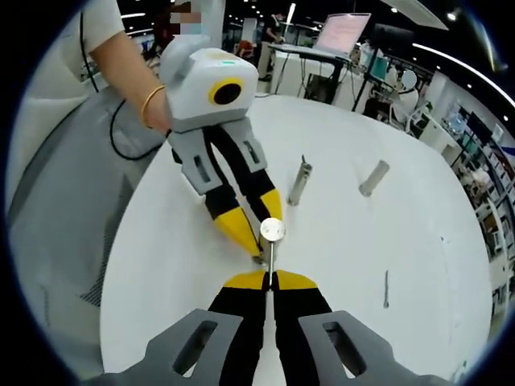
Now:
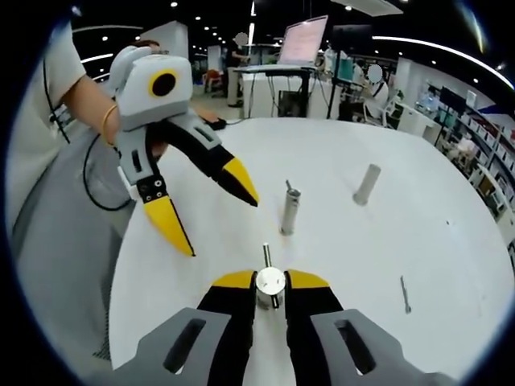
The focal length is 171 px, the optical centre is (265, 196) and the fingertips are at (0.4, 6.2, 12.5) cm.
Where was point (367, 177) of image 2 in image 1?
[375, 172]
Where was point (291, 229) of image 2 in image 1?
[297, 201]
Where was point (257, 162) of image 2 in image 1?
[276, 134]
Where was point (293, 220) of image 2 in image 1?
[300, 192]
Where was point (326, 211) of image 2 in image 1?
[331, 192]
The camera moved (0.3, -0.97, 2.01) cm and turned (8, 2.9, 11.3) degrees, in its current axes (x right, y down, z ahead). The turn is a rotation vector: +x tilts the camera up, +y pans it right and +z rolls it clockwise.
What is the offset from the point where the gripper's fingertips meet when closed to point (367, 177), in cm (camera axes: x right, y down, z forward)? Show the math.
Match in image 1: (375, 172)
Lens distortion: too large to triangulate
Depth ≈ 21.0 cm
Right of the camera ≈ 14.3 cm
Down from the camera ≈ -2.7 cm
From the fingertips = (right, down, depth) - fingertips = (14.3, -2.7, 21.0) - (0.4, 6.2, 12.5) = (13.9, -8.9, 8.5) cm
If I closed now, would that point be between the fingertips? no
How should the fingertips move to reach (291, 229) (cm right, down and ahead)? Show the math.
Match in image 1: (297, 201)
Lens distortion: too large to triangulate
Depth ≈ 19.2 cm
Right of the camera = (x - centre x) * depth / focal length = (291 - 265) * 19.2 / 171 = 2.9 cm
Down from the camera = (y - centre y) * depth / focal length = (229 - 196) * 19.2 / 171 = 3.7 cm
From the fingertips = (right, down, depth) - fingertips = (2.9, 3.7, 19.2) - (0.4, 6.2, 12.5) = (2.5, -2.5, 6.7) cm
If I closed now, would that point be between the fingertips? no
